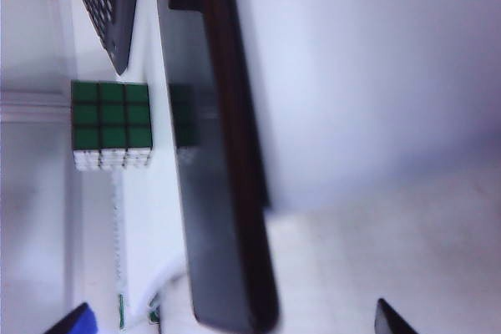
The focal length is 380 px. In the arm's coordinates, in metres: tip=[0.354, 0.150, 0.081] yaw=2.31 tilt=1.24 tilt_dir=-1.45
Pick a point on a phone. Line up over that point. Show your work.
Phone: at (219, 151)
Where the gripper would land: (240, 305)
Error right in the image ≈ -0.013 m
Error up in the image ≈ 0.039 m
Image right, in the arm's axes = (cos(yaw), sin(yaw)) = (cos(2.31), sin(2.31)) = (-0.674, 0.739)
Image up, in the arm's axes = (-sin(yaw), cos(yaw)) = (-0.739, -0.674)
Move = error right × image right + error up × image up = -0.013 × (-0.674, 0.739) + 0.039 × (-0.739, -0.674) = (-0.020, -0.036) m
Target = tip + move = (0.354, 0.150) + (-0.020, -0.036) = (0.334, 0.114) m
Length of the move = √((-0.020)² + (-0.036)²) = 0.041 m
Already lined up (within 0.02 m)? 0.041 ≥ 0.02, so no
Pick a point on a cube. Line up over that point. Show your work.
Cube: at (111, 124)
Where the gripper would land: (240, 305)
Error right in the image ≈ -0.230 m
Error up in the image ≈ 0.068 m
Image right, in the arm's axes = (cos(yaw), sin(yaw)) = (cos(2.31), sin(2.31)) = (-0.674, 0.739)
Image up, in the arm's axes = (-sin(yaw), cos(yaw)) = (-0.739, -0.674)
Move = error right × image right + error up × image up = -0.230 × (-0.674, 0.739) + 0.068 × (-0.739, -0.674) = (0.105, -0.216) m
Target = tip + move = (0.354, 0.150) + (0.105, -0.216) = (0.459, -0.066) m
Length of the move = √(0.105² + (-0.216)²) = 0.240 m
Already lined up (within 0.02 m)? 0.240 ≥ 0.02, so no
